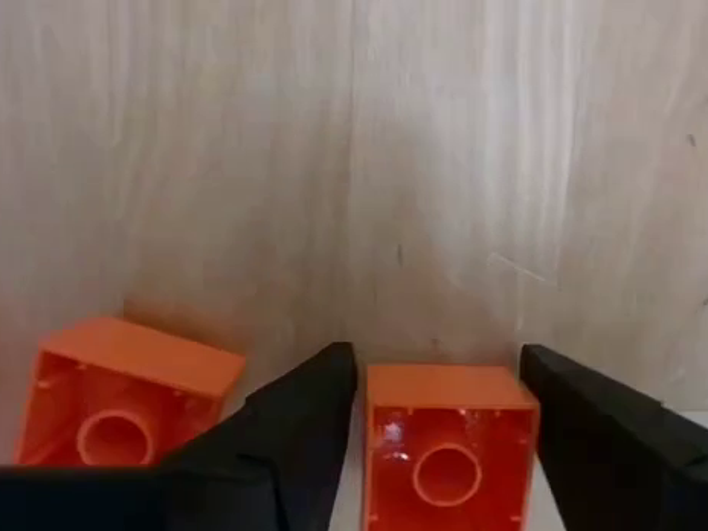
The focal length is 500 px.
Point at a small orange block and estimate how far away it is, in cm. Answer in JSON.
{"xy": [450, 428], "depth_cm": 8.8}
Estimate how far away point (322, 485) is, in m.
0.077
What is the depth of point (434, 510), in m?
0.090
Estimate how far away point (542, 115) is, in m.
0.098
